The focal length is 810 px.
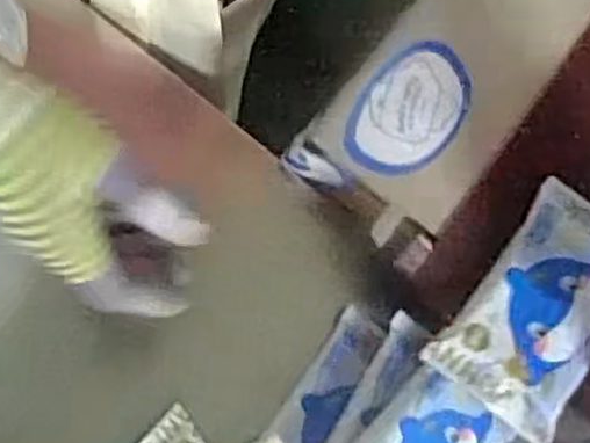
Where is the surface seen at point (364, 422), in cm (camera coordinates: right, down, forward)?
(4.2, 12.8, 54.6)

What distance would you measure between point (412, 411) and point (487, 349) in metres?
0.07

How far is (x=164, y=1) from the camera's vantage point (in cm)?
57.4

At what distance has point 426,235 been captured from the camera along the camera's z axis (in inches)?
21.24

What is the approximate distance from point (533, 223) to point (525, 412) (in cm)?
11.4

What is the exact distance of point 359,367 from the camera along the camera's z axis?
22.55 inches

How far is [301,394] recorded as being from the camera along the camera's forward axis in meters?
0.56

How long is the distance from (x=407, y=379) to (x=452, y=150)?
152 millimetres

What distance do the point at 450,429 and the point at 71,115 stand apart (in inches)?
13.29

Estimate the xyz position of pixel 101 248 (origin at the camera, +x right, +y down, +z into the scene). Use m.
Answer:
(-0.088, 0.012, 0.365)

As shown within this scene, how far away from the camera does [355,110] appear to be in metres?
0.54

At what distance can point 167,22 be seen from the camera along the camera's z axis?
602mm

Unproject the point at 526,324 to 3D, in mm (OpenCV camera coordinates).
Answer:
(136, 60, 516)

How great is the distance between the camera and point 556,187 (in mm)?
542

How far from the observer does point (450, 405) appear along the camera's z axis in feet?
1.80

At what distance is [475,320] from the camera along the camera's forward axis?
1.688 feet
